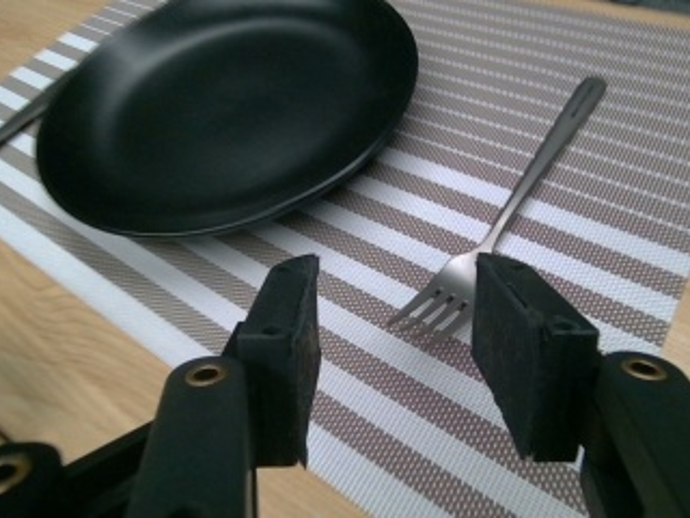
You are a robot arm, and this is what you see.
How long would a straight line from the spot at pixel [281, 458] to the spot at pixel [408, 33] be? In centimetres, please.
Roughly 23.9 centimetres
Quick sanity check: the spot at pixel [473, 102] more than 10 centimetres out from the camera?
Yes
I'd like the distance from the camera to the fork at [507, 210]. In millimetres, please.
Roughly 210 millimetres
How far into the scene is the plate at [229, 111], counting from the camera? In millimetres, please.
Roughly 273 millimetres
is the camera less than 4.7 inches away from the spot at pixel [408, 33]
No
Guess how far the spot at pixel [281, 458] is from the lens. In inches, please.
Roughly 3.0 inches
